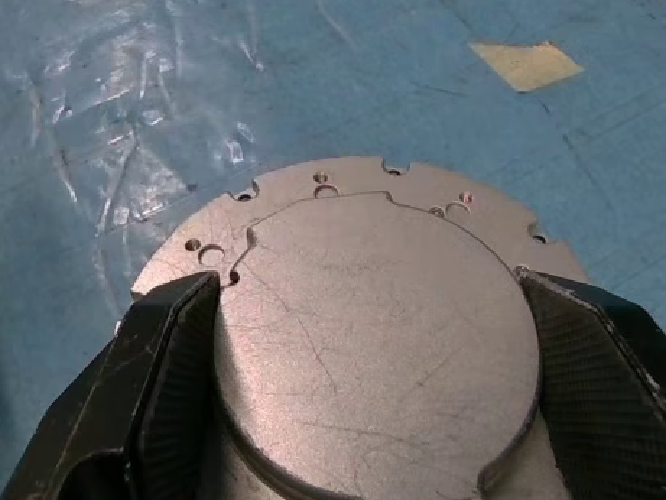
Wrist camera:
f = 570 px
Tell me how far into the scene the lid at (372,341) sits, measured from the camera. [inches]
Around 3.6 inches.
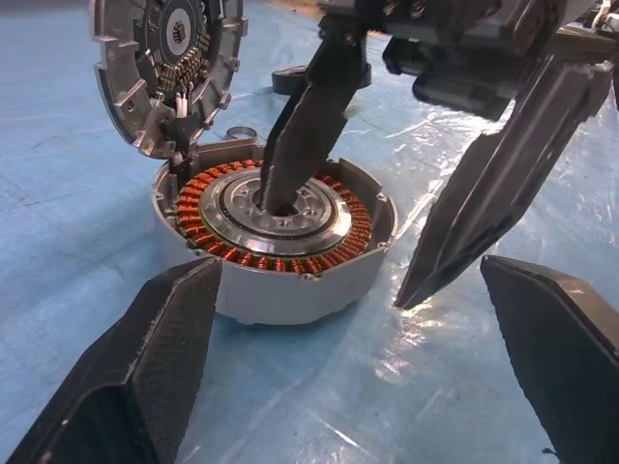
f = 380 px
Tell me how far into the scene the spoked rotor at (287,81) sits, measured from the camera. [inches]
Around 12.0 inches.
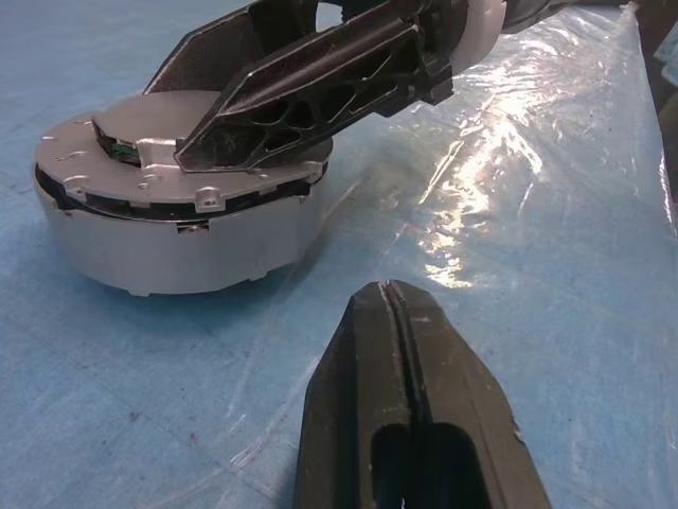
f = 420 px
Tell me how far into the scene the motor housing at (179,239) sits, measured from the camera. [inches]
Around 4.3 inches.
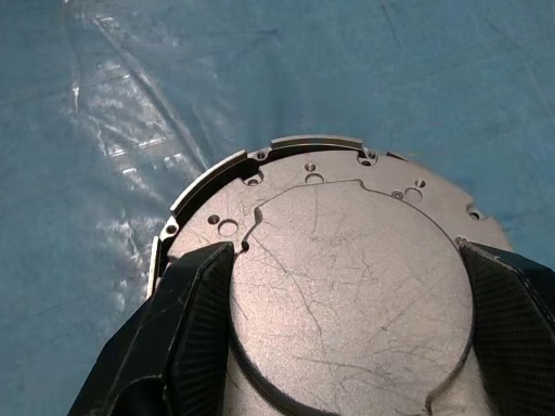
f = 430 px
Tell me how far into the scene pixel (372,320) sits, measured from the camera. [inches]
Around 3.4 inches.
